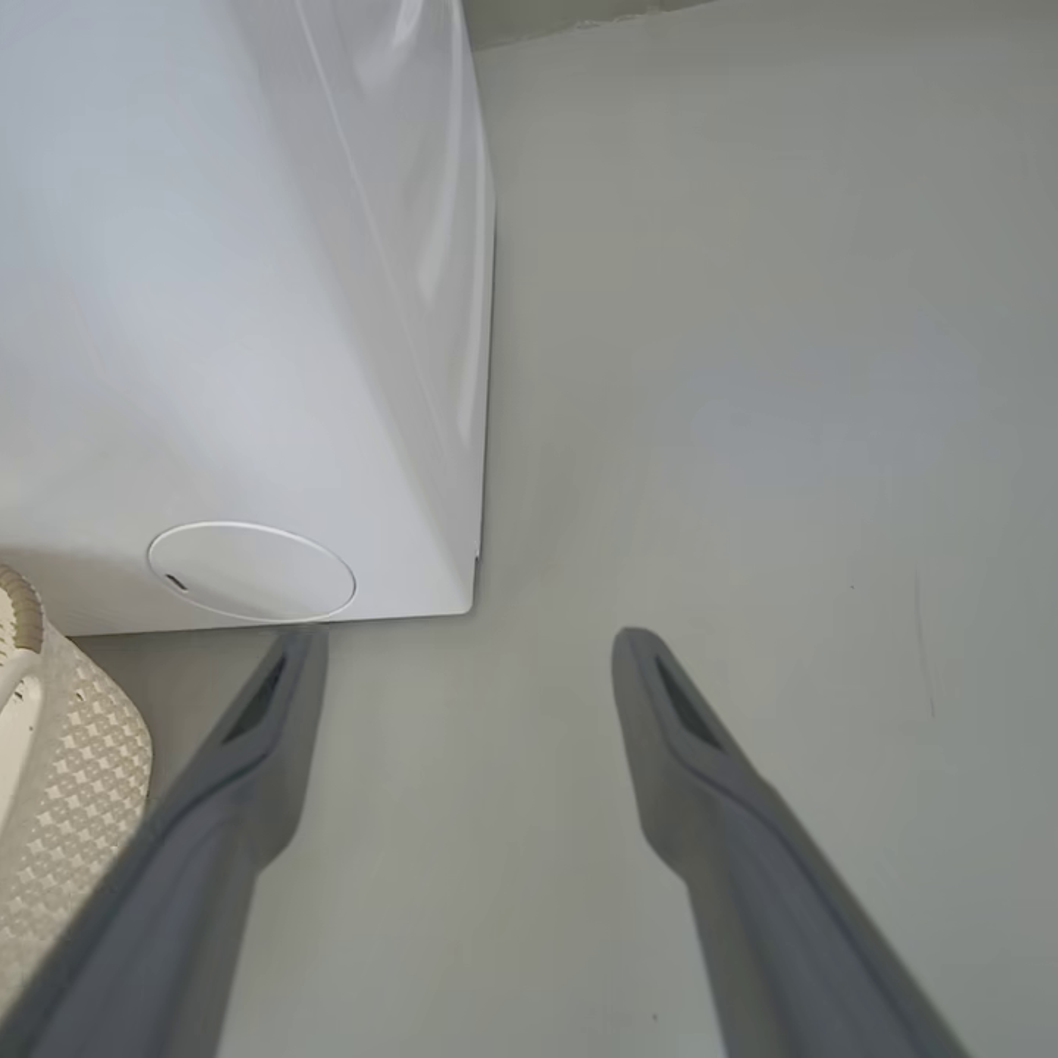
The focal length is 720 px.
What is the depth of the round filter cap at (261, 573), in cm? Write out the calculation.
True span ~ 10.6 cm
Endpoints: (147, 551), (353, 592)
Span in the image = sqrt((353 - 147)**2 + (592 - 551)**2) = 210 px
Distance = focal length * true span / span in the image = 720 * 10.6 / 210 = 36.3 cm
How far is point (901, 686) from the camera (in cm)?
34.9
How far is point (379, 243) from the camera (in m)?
0.257
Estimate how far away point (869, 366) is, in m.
0.452
